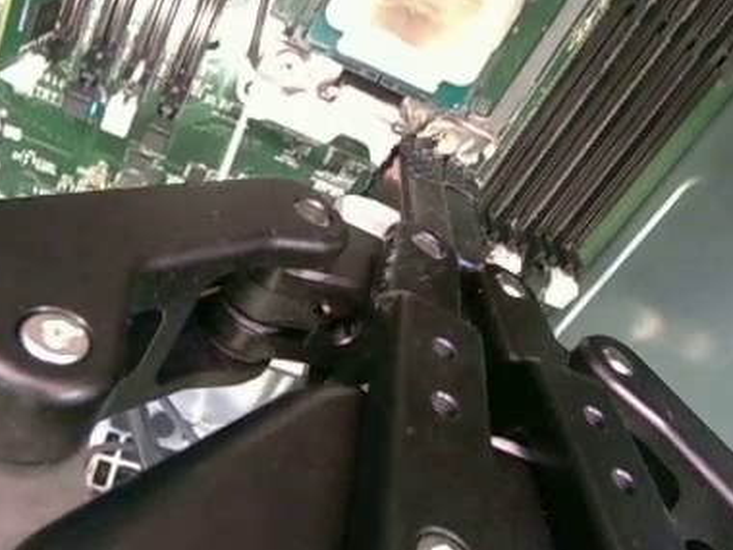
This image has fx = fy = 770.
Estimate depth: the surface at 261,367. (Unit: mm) 110 millimetres
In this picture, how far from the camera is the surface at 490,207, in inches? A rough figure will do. 9 inches
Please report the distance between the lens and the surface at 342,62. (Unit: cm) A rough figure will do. 19 centimetres
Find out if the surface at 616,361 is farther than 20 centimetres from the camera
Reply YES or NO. NO
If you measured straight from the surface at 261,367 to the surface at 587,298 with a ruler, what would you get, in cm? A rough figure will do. 16 centimetres
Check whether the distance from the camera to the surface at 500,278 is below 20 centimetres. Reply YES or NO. YES
